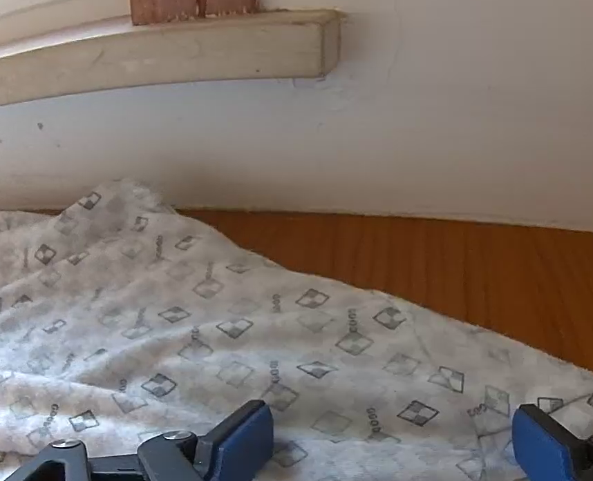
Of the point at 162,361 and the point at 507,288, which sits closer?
the point at 162,361

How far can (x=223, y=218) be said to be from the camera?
28.0 centimetres

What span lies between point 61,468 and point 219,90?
0.213 metres

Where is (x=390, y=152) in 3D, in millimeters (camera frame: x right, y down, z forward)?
(46, -44, 257)

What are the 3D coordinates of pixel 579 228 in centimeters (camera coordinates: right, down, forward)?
(15.1, -0.9, 25.2)

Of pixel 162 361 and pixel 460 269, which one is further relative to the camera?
pixel 460 269

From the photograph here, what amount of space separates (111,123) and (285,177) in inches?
4.17

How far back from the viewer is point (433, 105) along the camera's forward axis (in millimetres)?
241

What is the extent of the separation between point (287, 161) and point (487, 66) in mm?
111

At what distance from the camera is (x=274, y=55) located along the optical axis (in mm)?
216

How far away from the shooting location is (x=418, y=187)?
0.859ft

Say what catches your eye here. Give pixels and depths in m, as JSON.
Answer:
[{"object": "orange-brown wooden floor", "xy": [553, 271], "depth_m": 0.224}]

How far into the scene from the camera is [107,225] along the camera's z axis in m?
0.240

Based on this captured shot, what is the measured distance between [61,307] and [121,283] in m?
0.028

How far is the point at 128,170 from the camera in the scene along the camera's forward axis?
0.953 feet

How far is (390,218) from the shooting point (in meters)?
0.270

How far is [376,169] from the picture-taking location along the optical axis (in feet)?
0.859
